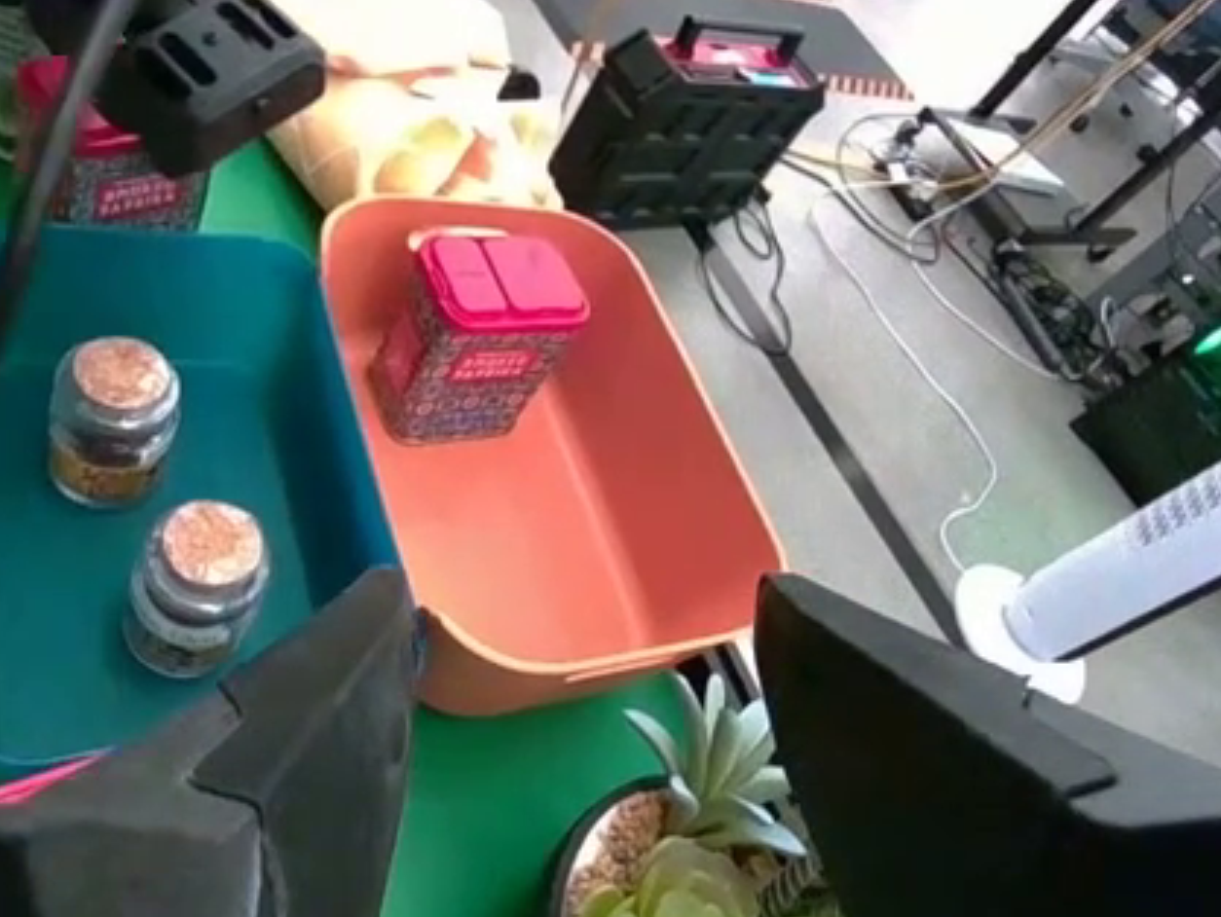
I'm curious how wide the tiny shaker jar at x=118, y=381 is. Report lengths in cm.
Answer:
Best guess: 4 cm.
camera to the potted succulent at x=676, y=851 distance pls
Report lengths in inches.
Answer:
It's about 10 in away.
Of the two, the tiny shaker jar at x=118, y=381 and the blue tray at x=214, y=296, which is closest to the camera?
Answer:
It looks like the tiny shaker jar is nearer.
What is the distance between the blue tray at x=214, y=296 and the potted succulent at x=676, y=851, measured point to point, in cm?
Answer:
26 cm
